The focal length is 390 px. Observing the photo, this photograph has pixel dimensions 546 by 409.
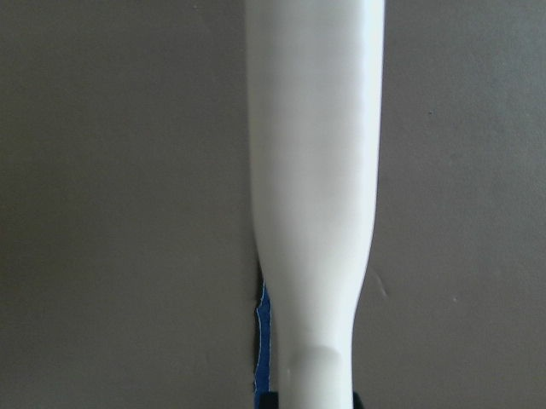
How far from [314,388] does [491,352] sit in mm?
210

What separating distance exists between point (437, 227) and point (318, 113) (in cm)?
18.0

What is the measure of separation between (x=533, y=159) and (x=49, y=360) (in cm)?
35.6

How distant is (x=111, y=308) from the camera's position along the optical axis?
27.7cm

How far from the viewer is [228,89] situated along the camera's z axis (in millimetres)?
253

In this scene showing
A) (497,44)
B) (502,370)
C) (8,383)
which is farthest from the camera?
(8,383)

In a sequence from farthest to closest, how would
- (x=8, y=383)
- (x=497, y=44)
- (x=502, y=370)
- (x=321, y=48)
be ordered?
(x=8, y=383) → (x=502, y=370) → (x=497, y=44) → (x=321, y=48)

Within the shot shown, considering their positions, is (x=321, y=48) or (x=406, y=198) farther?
(x=406, y=198)

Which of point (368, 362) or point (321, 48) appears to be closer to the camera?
point (321, 48)

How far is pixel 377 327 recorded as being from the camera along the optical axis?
263mm

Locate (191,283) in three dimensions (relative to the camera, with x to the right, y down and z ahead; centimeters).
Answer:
(-5.6, 5.5, 27.0)

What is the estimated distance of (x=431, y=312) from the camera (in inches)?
10.19

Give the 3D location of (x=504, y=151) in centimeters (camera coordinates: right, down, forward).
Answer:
(14.3, -3.2, 24.3)

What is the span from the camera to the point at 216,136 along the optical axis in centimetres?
25.7

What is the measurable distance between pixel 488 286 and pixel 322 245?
20.0 cm

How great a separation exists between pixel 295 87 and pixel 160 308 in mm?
216

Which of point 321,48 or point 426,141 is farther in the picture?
point 426,141

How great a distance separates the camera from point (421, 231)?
0.253m

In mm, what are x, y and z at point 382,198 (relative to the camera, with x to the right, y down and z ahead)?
(70, -3, 253)

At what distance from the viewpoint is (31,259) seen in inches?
10.90

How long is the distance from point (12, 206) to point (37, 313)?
7.8cm

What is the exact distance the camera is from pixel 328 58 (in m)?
0.103

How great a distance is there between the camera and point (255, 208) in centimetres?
11.4
